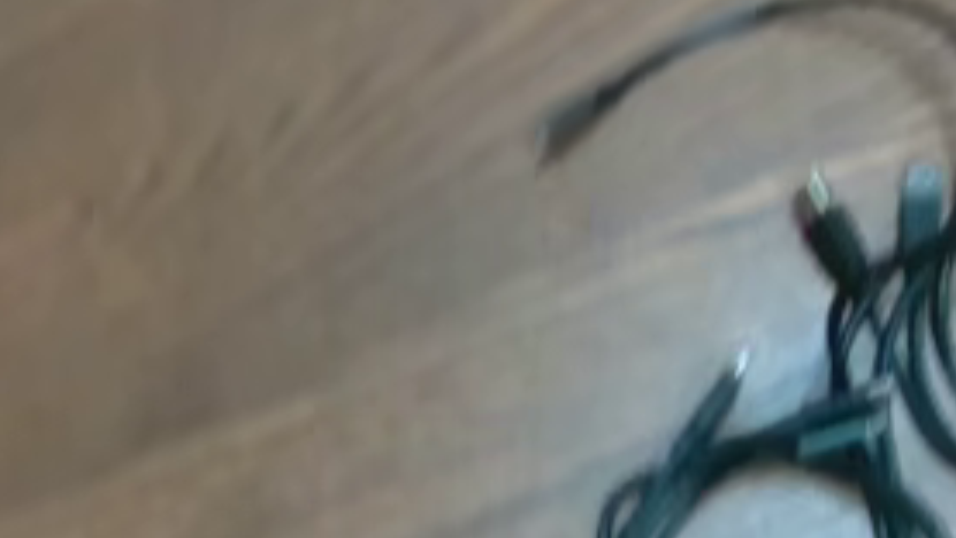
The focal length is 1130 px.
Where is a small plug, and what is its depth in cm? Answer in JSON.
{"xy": [823, 218], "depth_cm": 40.9}
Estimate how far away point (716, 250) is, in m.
0.412
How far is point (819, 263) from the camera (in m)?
0.403
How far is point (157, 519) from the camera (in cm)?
41.4
